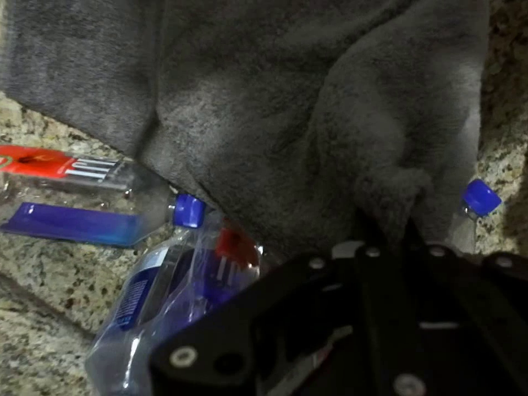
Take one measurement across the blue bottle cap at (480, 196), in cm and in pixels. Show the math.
Real size ≈ 2.4 cm
Opposite edges: (470, 208), (489, 188)
Size in the image = √((489 − 470)² + (208 − 188)²) = 28 px
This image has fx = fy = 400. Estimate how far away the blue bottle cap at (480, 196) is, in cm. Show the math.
Depth = focal length × real size / size in the image = 400 × 2.4 / 28 = 34.3 cm
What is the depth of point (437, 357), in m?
0.086
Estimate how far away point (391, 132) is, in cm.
15.9
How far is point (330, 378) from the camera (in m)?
0.082
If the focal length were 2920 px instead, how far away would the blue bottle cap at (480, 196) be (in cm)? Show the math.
Depth = focal length × real size / size in the image = 2920 × 2.4 / 28 = 250.3 cm
